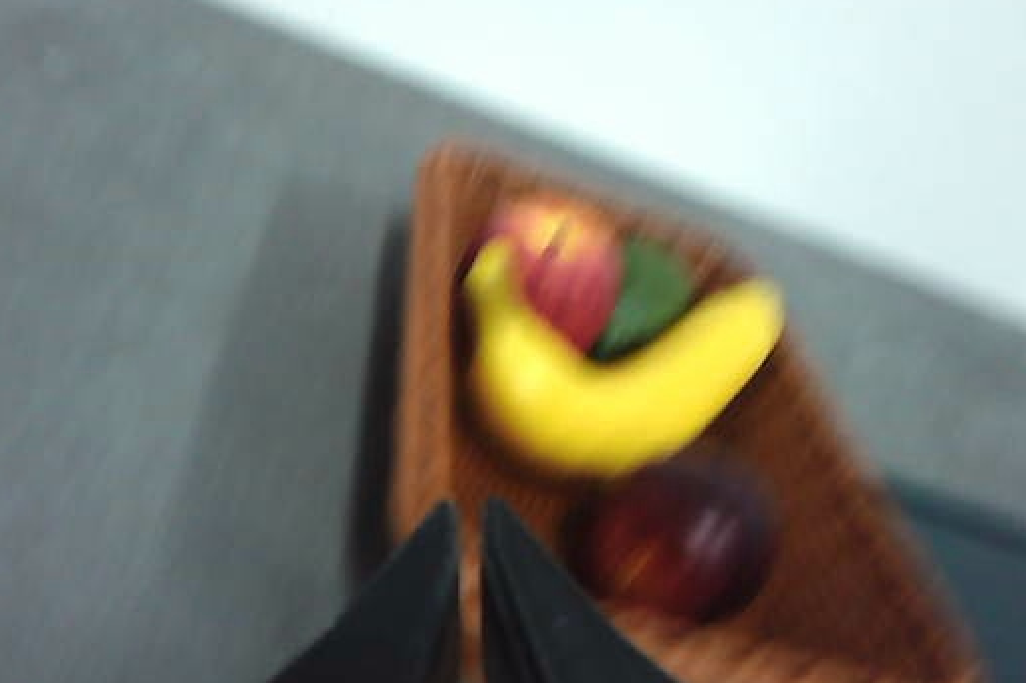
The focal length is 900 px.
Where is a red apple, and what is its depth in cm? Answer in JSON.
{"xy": [679, 539], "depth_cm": 29.1}
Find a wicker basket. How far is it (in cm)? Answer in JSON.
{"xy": [846, 652], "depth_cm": 31.6}
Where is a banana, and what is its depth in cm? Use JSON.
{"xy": [582, 417], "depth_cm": 33.4}
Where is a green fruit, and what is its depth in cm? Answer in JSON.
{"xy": [651, 300], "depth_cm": 42.3}
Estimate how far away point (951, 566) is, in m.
0.452
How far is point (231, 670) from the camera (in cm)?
25.2
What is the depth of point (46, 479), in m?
0.277
